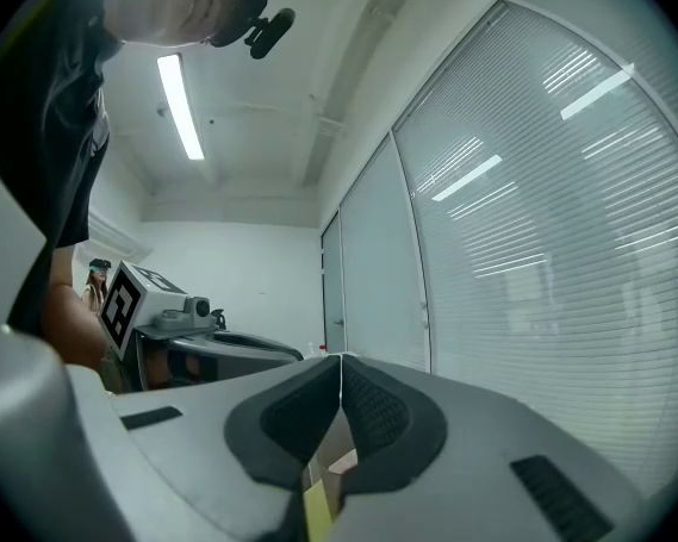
**Question:** the surface at 374,205 further than 3 m from cam
**Answer:** No

**Question:** Is it the case that the surface at 222,135 is closer to the camera than the surface at 414,365?
**Answer:** No

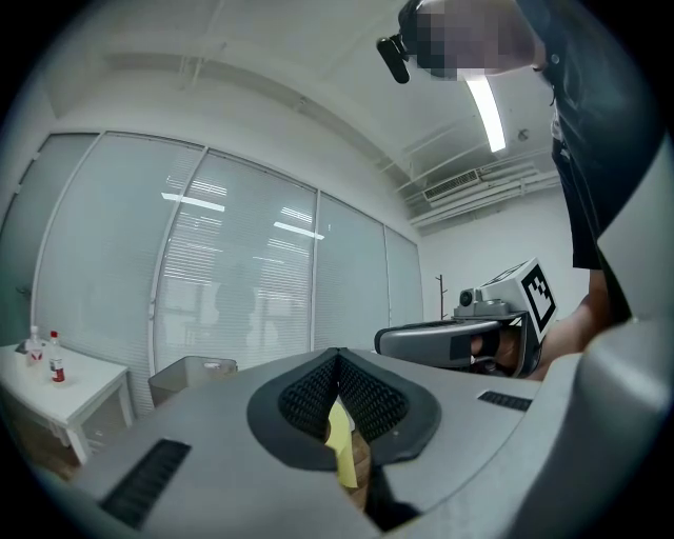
**Question:** the surface at 416,311 further than 3 m from cam
**Answer:** No

**Question:** Is it the case that the surface at 253,331 is closer to the camera than the surface at 471,282?
**Answer:** Yes

